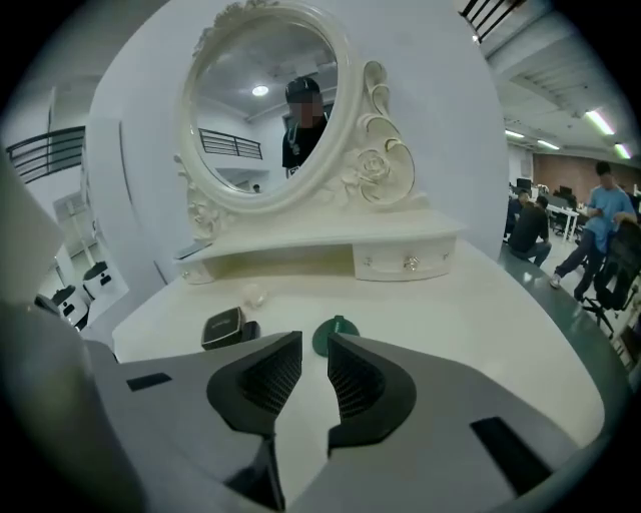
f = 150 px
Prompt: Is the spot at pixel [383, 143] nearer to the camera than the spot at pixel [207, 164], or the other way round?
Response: the spot at pixel [383, 143]

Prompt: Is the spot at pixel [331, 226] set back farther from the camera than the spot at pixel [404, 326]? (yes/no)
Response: yes

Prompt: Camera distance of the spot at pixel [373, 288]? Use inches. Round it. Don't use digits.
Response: nine inches

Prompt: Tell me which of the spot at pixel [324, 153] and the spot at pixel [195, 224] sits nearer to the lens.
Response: the spot at pixel [324, 153]

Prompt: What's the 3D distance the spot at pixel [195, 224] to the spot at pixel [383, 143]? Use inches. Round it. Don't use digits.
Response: twenty-three inches

